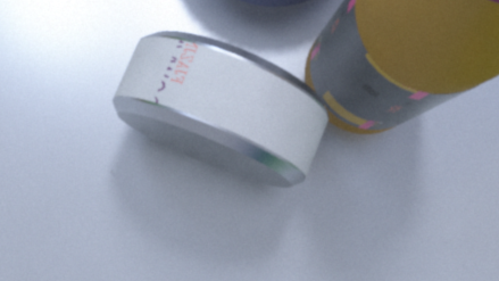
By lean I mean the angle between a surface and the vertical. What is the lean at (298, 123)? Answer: about 48 deg
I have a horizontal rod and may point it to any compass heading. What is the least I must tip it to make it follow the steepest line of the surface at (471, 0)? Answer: about 63 deg
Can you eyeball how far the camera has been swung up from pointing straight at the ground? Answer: about 10 deg
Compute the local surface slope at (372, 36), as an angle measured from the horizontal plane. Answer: about 90 deg
